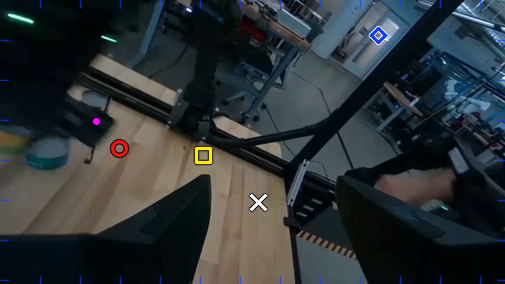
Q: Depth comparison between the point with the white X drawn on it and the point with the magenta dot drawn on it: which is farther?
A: point with the white X drawn on it
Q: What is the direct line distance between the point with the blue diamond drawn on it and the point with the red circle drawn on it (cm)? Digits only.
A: 623.2
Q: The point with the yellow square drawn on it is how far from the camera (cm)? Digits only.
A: 74.1
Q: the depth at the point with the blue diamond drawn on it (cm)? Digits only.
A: 550.6
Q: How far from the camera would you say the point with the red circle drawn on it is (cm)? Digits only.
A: 60.3
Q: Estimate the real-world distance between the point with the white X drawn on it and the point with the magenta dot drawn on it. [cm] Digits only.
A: 50.3
